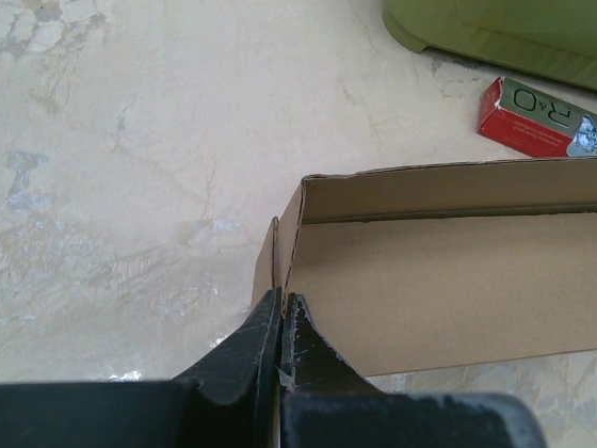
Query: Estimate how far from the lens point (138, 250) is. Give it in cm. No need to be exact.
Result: Looking through the camera, point (138, 250) is about 34 cm away.
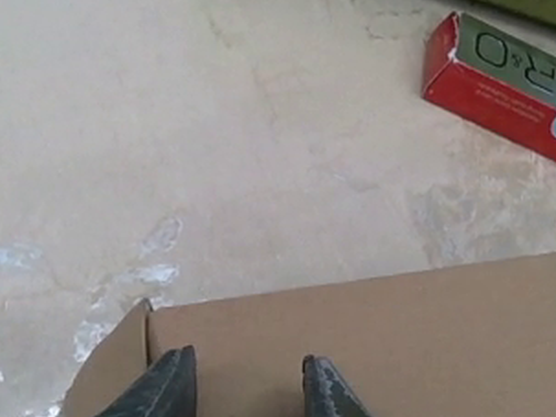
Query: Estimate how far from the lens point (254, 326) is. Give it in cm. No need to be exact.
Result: Looking through the camera, point (254, 326) is about 19 cm away.
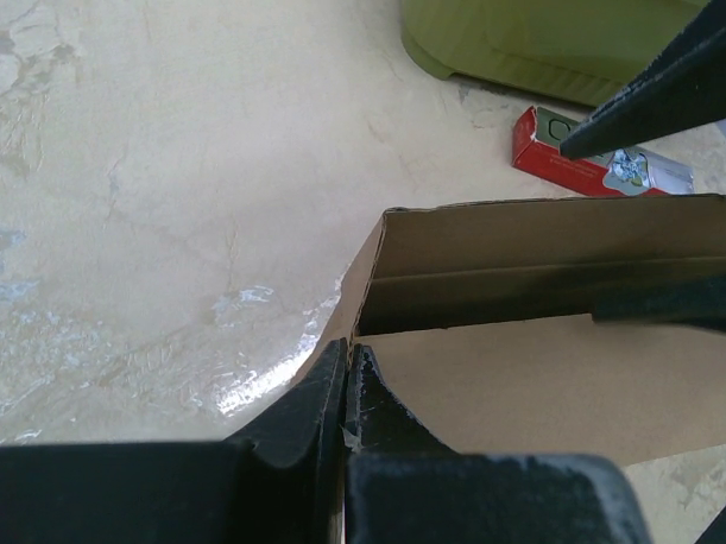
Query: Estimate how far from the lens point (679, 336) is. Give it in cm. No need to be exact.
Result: Looking through the camera, point (679, 336) is about 18 cm away.
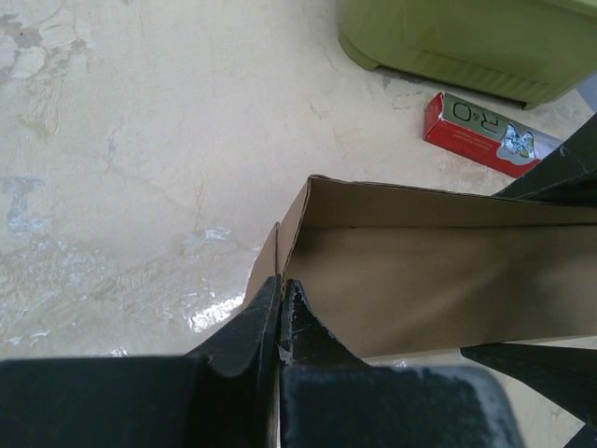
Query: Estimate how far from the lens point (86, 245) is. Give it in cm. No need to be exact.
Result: Looking through the camera, point (86, 245) is about 31 cm away.
